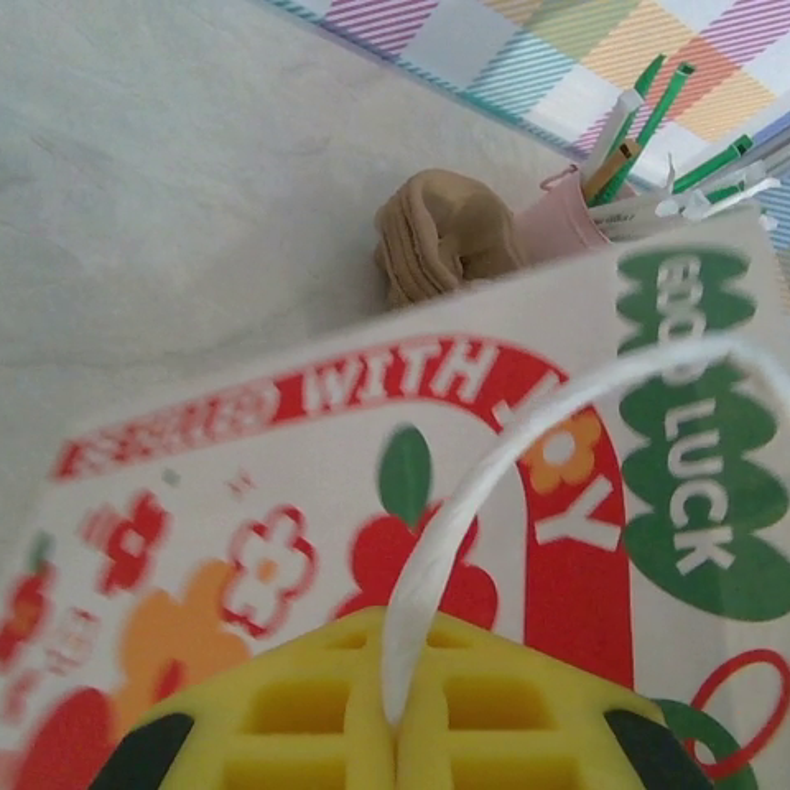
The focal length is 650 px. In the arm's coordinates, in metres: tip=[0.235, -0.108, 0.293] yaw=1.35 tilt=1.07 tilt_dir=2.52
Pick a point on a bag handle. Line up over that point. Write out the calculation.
Bag handle: at (428, 568)
Where the gripper would land: (40, 706)
Offset right in the image ≈ -0.003 m
Offset up in the image ≈ 0.009 m
Image right, in the arm's axes = (cos(yaw), sin(yaw)) = (cos(1.35), sin(1.35)) = (0.219, 0.976)
Image up, in the arm's axes = (-sin(yaw), cos(yaw)) = (-0.976, 0.219)
Move = offset right × image right + offset up × image up = -0.003 × (0.219, 0.976) + 0.009 × (-0.976, 0.219) = (-0.009, -0.001) m
New position = tip + move = (0.235, -0.108) + (-0.009, -0.001) = (0.226, -0.109) m
Length of the move = √((-0.009)² + (-0.001)²) = 0.009 m
Lined up to begin with (within 0.02 m)? 0.009 < 0.02, so yes
